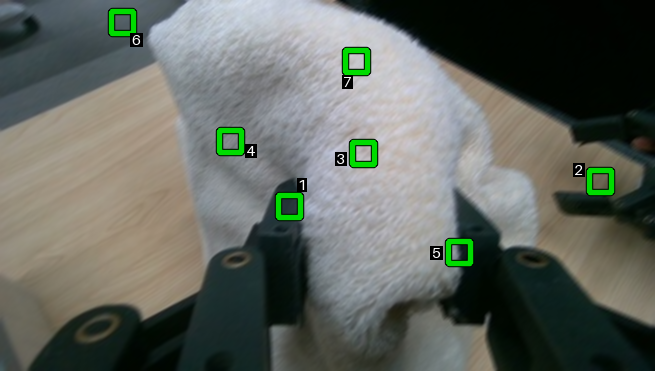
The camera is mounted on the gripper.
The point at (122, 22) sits 61.0 in from the camera.
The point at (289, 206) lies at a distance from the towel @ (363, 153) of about 0.9 in.
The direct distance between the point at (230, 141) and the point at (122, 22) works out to 73.9 in.
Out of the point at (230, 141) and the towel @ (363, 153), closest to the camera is the towel @ (363, 153).
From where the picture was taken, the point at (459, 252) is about 3.0 in away.
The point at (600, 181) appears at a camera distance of 13.9 in.
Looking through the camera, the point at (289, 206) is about 3.4 in away.
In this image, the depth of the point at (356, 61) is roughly 3.2 in.
